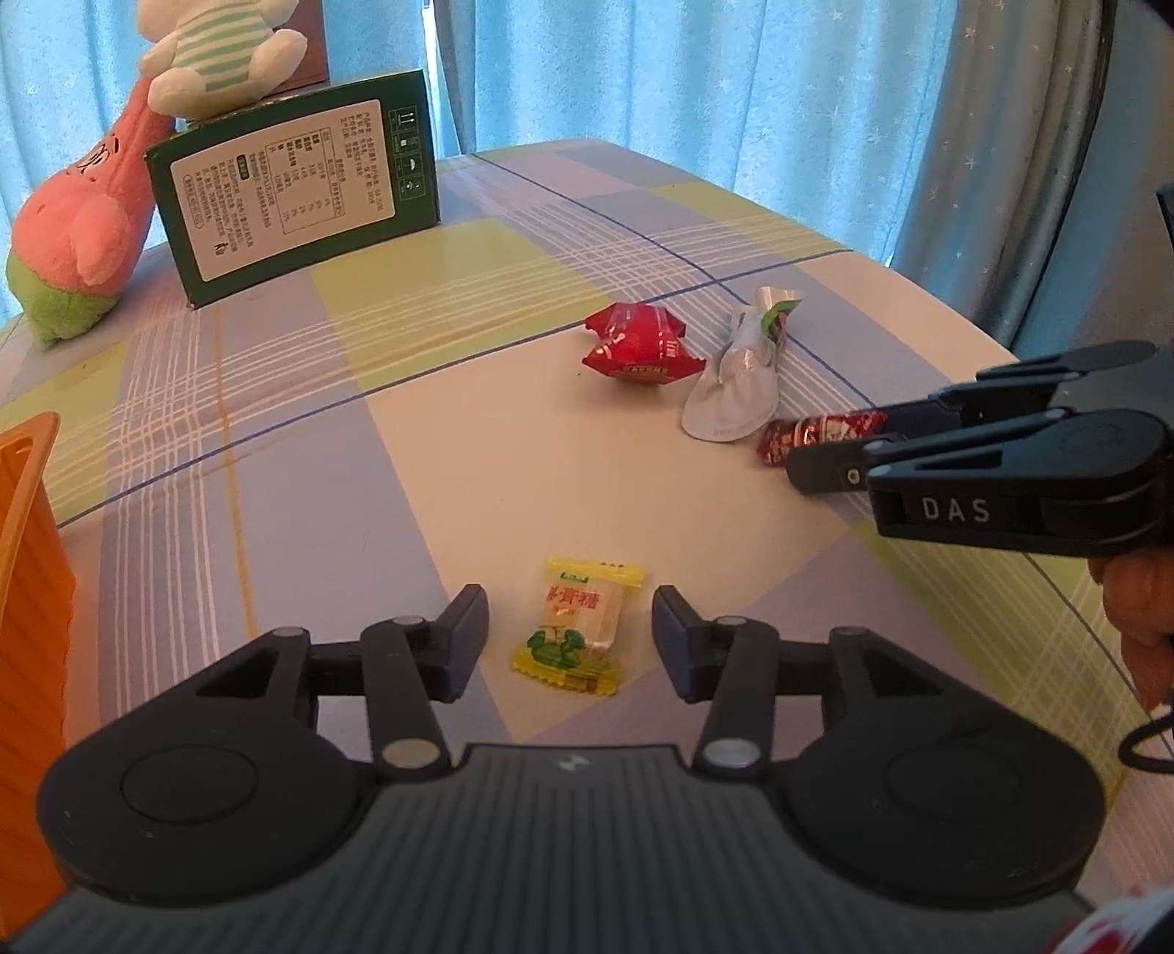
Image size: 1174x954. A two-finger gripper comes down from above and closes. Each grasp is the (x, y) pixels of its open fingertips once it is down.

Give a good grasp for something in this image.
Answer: [[507, 596], [657, 630]]

